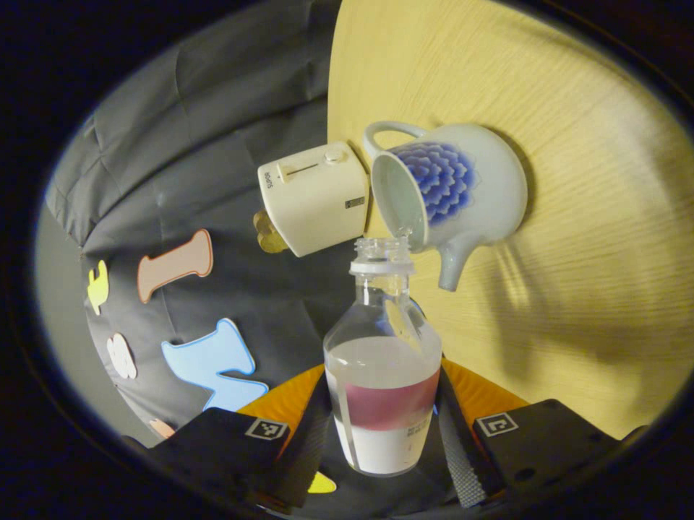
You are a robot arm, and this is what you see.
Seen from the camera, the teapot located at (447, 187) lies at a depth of eighty-six millimetres.
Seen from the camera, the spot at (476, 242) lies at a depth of ninety-nine millimetres.
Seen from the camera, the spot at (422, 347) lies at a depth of ninety-eight millimetres.
